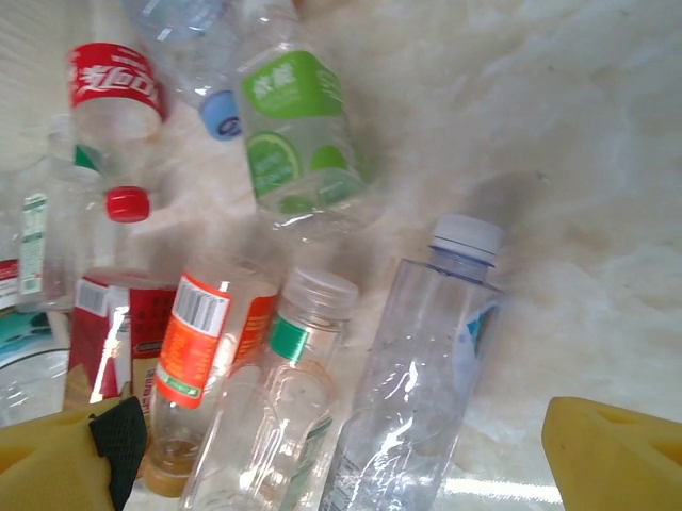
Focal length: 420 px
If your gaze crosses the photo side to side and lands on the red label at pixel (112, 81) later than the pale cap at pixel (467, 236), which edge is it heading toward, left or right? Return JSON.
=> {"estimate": "left"}
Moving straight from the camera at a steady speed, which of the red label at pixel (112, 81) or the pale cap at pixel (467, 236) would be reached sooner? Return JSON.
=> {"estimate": "the pale cap"}
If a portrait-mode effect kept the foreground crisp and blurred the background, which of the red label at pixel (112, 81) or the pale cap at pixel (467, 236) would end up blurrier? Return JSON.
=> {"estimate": "the red label"}
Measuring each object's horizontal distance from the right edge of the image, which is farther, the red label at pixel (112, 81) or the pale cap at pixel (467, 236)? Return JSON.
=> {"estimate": "the red label"}
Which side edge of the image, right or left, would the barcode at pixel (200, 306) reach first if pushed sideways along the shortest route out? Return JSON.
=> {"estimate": "left"}
